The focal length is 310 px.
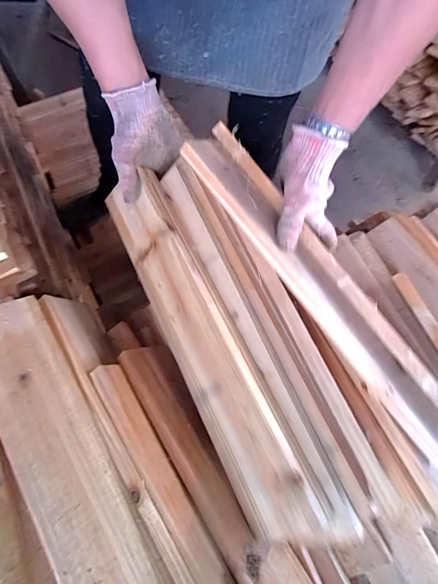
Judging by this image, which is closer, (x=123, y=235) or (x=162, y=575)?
(x=162, y=575)

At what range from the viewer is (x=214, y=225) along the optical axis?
17.03 inches

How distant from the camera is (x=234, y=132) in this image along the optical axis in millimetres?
419

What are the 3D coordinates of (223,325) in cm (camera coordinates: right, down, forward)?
(0.5, 4.0, 37.5)

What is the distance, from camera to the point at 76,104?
1.153 meters

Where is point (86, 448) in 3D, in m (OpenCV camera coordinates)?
(-0.141, 0.166, 0.331)

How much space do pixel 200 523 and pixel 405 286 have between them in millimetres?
407

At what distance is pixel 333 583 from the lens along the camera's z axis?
350 mm

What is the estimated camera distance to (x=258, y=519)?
330mm

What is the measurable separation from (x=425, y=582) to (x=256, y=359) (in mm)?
301

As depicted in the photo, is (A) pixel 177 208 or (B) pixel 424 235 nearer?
(A) pixel 177 208

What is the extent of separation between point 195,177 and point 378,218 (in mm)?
362

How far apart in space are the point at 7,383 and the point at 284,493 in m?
0.313

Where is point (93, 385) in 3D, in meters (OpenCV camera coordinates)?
(-0.146, 0.109, 0.361)

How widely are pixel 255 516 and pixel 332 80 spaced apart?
18.71 inches

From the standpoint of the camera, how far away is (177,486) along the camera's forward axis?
333 mm

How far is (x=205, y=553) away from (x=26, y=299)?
1.135ft

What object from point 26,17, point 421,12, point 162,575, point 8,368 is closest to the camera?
point 421,12

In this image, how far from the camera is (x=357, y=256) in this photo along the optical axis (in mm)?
513

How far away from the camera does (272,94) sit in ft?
1.552

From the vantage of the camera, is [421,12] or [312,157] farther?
[312,157]

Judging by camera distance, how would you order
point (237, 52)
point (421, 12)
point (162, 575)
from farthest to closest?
point (237, 52), point (162, 575), point (421, 12)

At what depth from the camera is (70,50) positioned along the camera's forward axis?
5.522 feet
